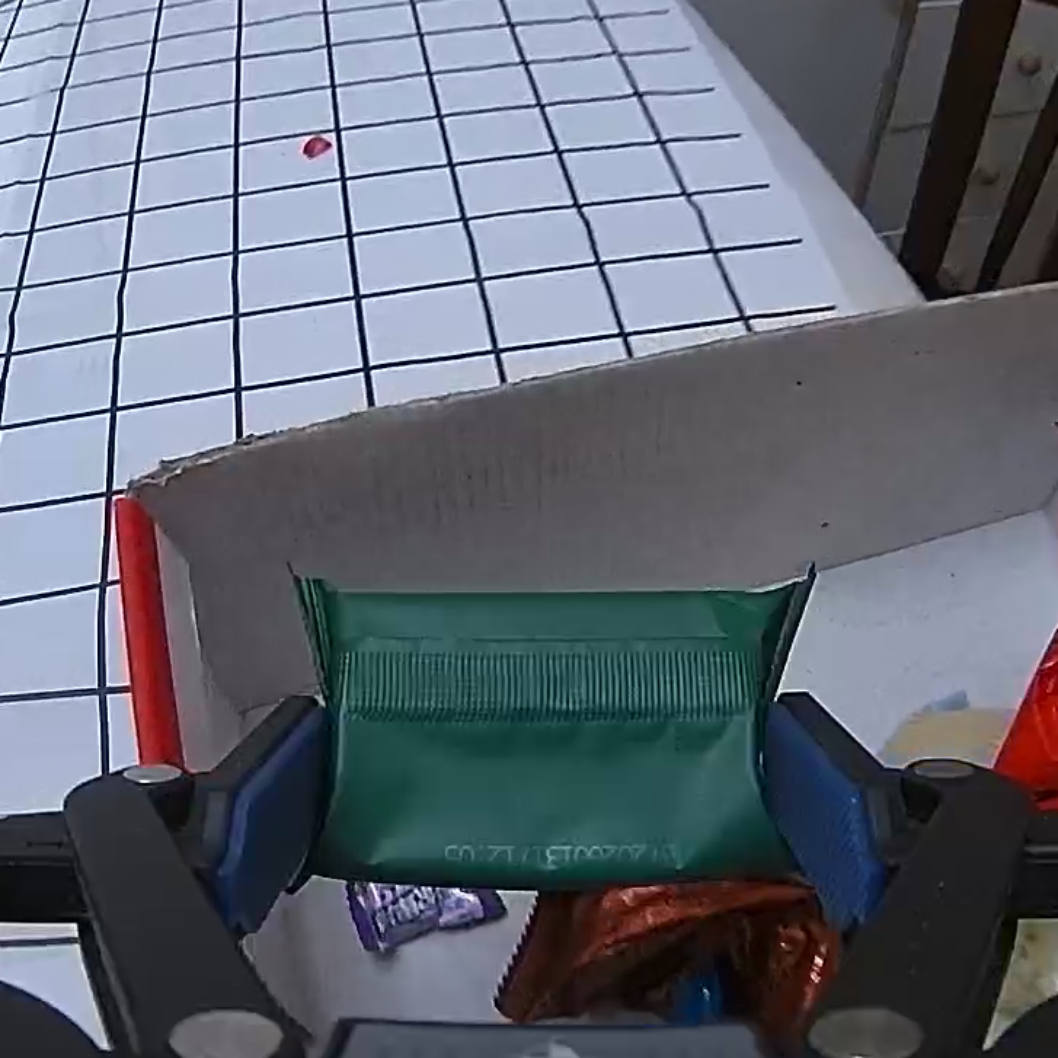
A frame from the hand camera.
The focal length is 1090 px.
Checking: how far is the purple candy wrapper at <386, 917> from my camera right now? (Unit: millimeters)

263

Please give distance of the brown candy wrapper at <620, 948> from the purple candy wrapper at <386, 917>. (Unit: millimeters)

76

